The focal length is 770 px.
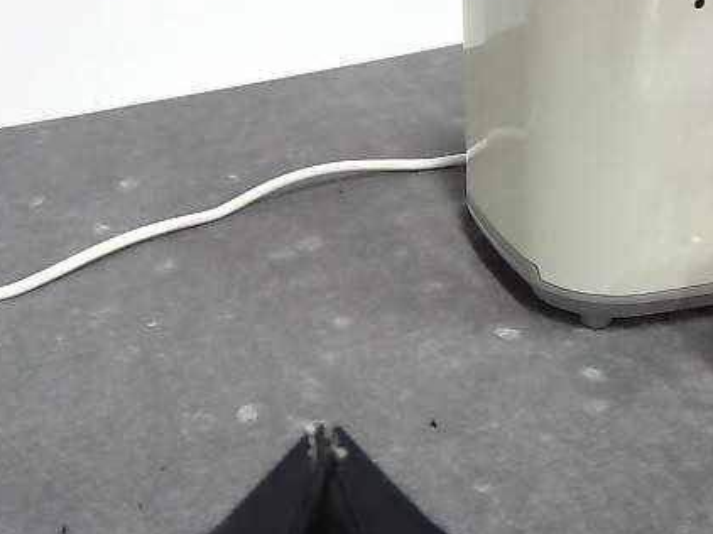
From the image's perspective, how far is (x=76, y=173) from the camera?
0.59 m

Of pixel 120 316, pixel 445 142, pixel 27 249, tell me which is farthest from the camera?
pixel 445 142

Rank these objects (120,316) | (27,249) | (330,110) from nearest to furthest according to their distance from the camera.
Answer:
1. (120,316)
2. (27,249)
3. (330,110)

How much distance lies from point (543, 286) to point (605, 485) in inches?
4.04

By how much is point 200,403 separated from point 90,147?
1.227 ft

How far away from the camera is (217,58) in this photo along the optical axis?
0.74m

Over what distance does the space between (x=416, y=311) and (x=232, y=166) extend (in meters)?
0.25

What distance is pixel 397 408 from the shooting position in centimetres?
31.6

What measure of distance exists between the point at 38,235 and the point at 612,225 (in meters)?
0.36

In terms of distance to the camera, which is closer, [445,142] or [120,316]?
[120,316]

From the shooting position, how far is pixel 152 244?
0.47m

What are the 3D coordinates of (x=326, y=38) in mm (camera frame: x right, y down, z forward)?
(-29, -223, 760)

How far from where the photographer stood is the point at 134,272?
44.2 cm

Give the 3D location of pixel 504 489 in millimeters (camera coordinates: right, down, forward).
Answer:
(53, 79, 273)

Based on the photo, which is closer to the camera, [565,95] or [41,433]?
[565,95]

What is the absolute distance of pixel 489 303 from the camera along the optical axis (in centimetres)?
37.6

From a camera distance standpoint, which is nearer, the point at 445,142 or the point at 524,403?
the point at 524,403

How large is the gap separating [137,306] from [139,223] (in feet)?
0.34

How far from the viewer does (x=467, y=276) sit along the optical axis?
40.0 centimetres

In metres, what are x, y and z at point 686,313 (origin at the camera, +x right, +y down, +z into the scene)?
(0.149, 0.021, 0.353)

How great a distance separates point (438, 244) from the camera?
0.43 meters

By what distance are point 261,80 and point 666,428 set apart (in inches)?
22.40

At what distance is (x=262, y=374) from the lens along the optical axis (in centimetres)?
34.5
